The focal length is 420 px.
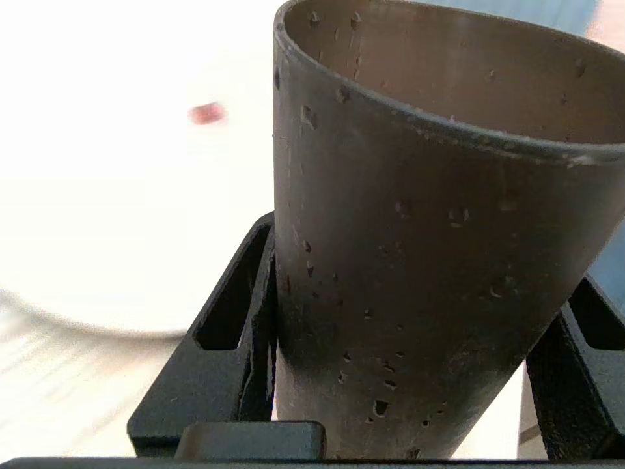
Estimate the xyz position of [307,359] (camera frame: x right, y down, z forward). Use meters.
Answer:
(-0.001, 0.027, 0.092)

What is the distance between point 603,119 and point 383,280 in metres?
0.064

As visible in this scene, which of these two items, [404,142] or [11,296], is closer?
[404,142]

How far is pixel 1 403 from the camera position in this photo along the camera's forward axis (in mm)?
207

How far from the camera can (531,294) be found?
0.064 m

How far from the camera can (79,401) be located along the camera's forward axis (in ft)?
0.699

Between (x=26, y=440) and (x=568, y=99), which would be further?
(x=26, y=440)

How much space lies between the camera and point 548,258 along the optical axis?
0.192ft

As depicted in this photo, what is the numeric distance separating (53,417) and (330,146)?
213mm

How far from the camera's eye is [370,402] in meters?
0.086

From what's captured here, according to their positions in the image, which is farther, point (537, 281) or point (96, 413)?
point (96, 413)

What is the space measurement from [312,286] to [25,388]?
203mm

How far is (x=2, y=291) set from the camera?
25.4 cm

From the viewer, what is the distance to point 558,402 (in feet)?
0.265

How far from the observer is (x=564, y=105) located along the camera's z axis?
9.4cm

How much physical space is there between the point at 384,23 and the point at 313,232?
0.207 feet

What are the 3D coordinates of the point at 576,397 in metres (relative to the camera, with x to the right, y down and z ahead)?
(0.049, 0.031, 0.074)

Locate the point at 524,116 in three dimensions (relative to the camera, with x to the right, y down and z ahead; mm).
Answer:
(54, -30, 103)

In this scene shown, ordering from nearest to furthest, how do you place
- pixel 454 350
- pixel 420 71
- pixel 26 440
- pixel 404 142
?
pixel 404 142, pixel 454 350, pixel 420 71, pixel 26 440

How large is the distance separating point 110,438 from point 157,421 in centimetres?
16.1

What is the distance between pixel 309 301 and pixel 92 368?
0.632ft

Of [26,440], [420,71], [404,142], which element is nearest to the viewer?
[404,142]

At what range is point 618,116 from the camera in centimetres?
8.1
